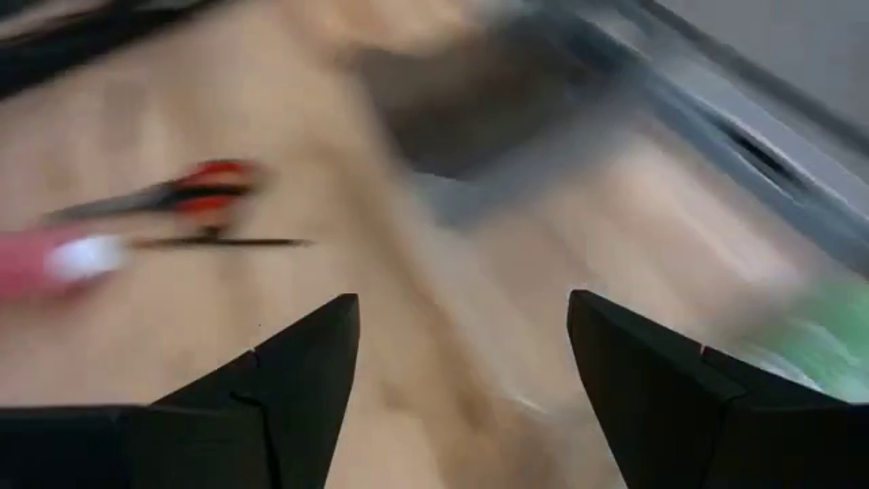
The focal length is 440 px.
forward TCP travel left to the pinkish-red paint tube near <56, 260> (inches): 7.6
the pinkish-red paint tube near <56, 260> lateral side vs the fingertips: left
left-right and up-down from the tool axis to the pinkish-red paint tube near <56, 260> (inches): 11.0 left, then 2.6 down
